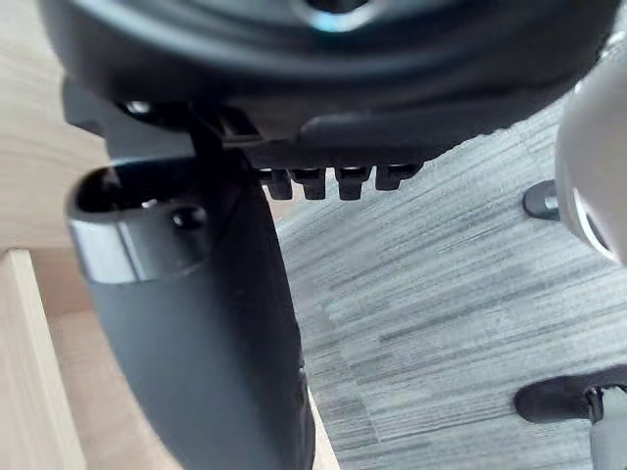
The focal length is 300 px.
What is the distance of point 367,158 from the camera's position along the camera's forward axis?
74mm

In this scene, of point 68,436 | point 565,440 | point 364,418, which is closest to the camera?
point 68,436

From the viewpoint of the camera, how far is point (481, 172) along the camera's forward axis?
55.3cm

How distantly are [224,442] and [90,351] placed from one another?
2.443ft

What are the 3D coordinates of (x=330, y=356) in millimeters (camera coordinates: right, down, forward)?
(25, 270, 677)

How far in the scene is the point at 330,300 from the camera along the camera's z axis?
678mm

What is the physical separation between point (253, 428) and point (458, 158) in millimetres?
612

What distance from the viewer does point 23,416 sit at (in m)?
0.318

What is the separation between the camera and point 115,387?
2.084 ft

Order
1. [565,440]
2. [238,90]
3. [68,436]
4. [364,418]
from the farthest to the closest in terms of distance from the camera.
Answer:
[364,418]
[565,440]
[68,436]
[238,90]

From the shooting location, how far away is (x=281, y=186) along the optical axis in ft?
0.368

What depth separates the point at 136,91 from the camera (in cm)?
4.2

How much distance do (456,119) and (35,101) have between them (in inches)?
12.02

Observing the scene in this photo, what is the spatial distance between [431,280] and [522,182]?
0.777 feet

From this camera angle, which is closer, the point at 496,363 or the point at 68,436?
the point at 68,436

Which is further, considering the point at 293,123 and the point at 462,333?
the point at 462,333

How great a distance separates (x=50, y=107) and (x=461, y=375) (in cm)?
68.8

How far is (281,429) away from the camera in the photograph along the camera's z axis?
0.067m

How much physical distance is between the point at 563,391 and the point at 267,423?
2.110 ft

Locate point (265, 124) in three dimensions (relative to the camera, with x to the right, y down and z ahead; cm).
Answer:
(-0.9, -2.0, 5.2)

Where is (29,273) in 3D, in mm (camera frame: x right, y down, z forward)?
(-335, 40, 338)

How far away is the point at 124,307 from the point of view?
1.83 inches
